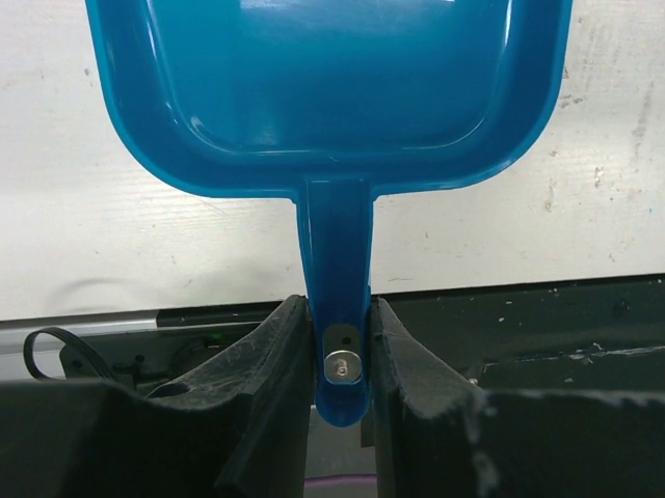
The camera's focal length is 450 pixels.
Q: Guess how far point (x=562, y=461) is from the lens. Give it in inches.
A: Approximately 1 inch.
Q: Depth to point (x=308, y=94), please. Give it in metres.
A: Approximately 0.13 metres.
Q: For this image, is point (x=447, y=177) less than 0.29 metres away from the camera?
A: Yes.
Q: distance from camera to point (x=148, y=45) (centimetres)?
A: Approximately 13 centimetres.
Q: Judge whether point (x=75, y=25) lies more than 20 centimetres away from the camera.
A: Yes.
